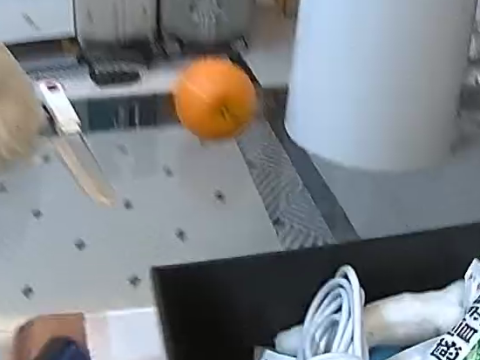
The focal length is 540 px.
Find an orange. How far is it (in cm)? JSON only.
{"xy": [216, 98], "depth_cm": 38.7}
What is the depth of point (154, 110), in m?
0.462
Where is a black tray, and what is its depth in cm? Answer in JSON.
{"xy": [219, 299], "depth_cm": 19.1}
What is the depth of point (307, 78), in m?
0.409
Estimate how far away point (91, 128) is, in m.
0.425
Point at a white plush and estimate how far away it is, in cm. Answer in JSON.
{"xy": [410, 308], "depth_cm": 19.3}
